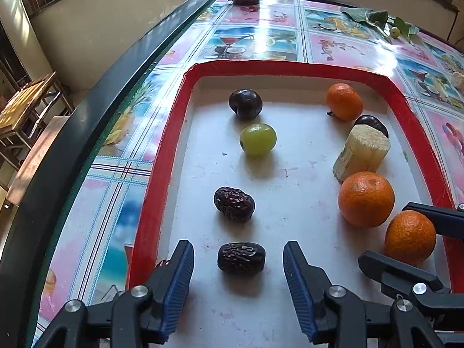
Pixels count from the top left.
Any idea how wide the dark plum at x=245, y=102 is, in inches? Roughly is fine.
1
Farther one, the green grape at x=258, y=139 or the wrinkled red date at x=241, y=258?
green grape
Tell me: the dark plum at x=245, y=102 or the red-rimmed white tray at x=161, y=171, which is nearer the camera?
red-rimmed white tray
